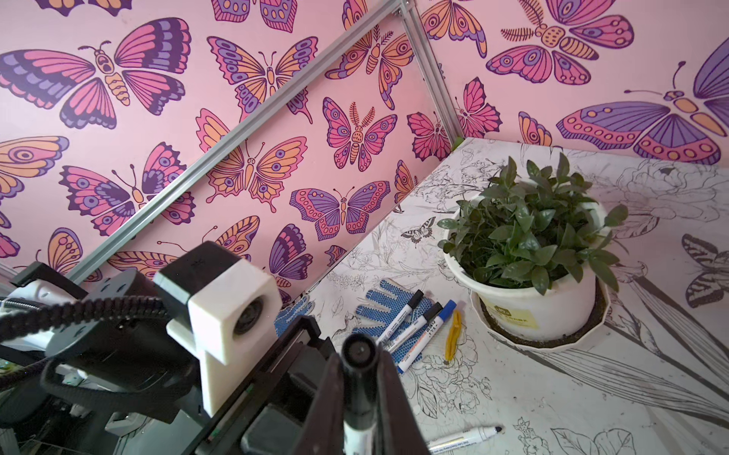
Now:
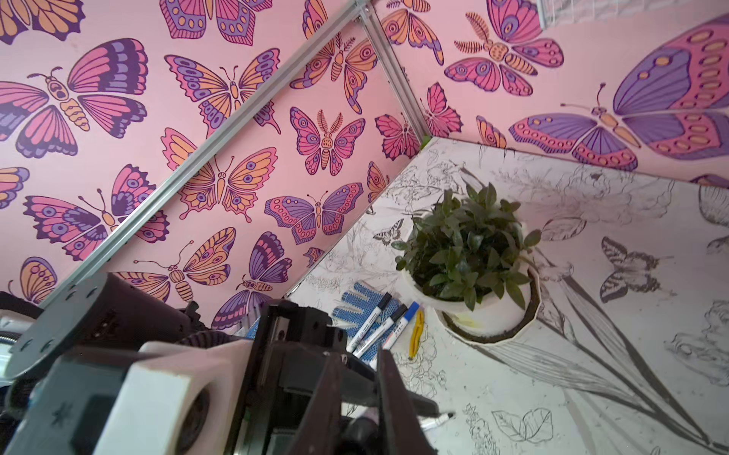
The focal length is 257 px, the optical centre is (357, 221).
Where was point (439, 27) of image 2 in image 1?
[485, 16]
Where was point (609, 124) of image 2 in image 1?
[686, 110]
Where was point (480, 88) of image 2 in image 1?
[526, 80]
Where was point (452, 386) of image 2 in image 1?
[499, 395]
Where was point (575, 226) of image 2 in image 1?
[645, 223]
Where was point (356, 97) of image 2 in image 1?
[389, 92]
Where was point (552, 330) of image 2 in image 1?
[625, 337]
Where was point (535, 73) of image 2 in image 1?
[596, 57]
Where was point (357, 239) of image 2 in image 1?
[383, 236]
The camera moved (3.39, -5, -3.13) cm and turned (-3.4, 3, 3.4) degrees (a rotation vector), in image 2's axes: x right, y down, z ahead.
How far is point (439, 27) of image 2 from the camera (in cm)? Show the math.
Same point in image 1: (485, 16)
Lens distortion: small, but non-square pixels can throw off triangulation
Depth by eye ≈ 51.9 cm
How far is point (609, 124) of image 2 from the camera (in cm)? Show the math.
Same point in image 1: (686, 110)
Lens distortion: small
Without the rotation = (686, 110) rotated by (3.4, -3, -3.4) degrees = (654, 81)
Disparity in x = 654 − 609 = 45 px
Pixels from centre = 654 − 357 = 297 px
Depth = (focal length × move right − pixels from centre × move ahead) / disparity = (257 × 3.39 − 297 × (-3.13)) / 45 = (871.23 − (-929.61)) / 45 = 1800.84 / 45 = 40.0 cm
